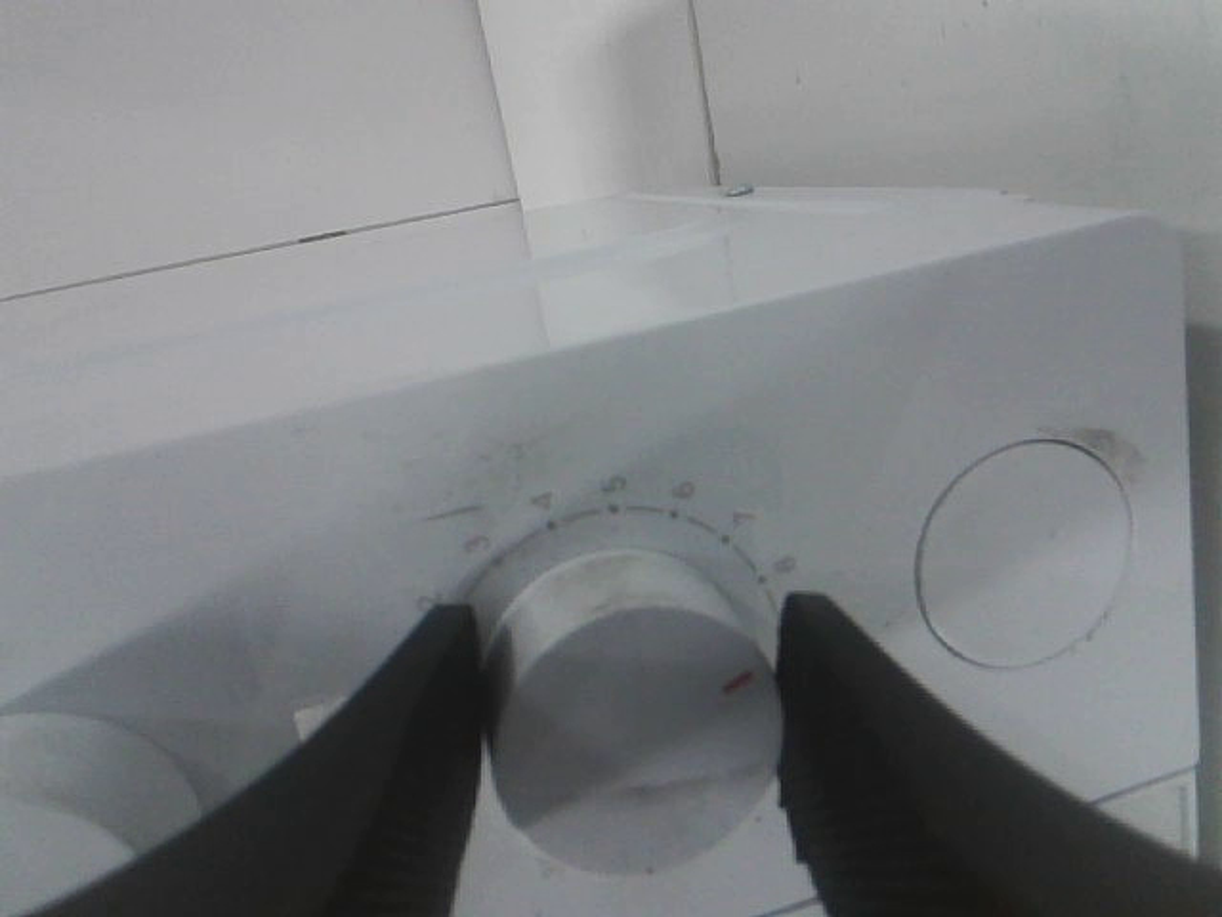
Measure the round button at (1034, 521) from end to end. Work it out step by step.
Actual size ≈ 3.5 cm
Endpoints: (977, 665), (1066, 442)
Size in the image = √((1066 - 977)² + (665 - 442)²) = 240 px
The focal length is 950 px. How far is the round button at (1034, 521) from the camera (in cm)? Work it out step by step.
Distance from the camera = focal length · actual size / size in the image = 950 · 3.5 / 240 = 13.9 cm
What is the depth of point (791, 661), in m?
0.105
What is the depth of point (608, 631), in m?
0.108
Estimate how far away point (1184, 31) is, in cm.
14.9
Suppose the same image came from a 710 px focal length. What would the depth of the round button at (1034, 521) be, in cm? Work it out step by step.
Distance from the camera = focal length · actual size / size in the image = 710 · 3.5 / 240 = 10.4 cm
